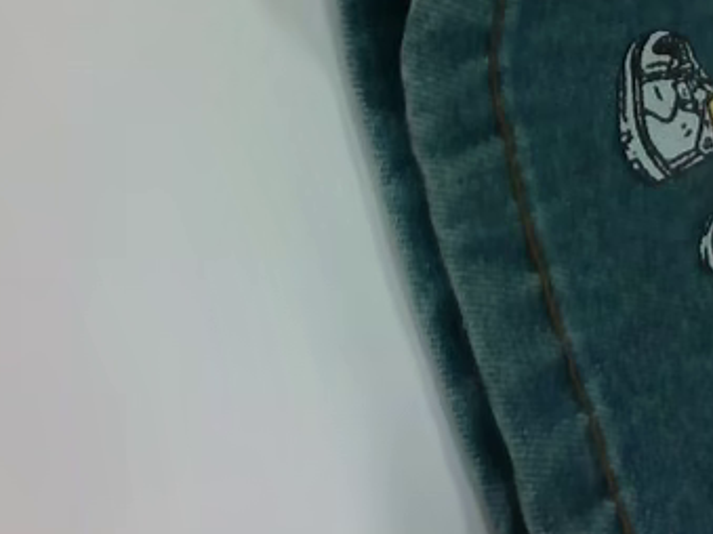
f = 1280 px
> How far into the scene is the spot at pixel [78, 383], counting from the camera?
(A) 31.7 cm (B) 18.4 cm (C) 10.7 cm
B
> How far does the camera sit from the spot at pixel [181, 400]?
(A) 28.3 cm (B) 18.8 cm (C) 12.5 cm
B
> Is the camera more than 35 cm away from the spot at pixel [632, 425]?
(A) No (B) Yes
A
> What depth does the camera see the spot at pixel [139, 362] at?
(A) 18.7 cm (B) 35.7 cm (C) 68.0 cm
A
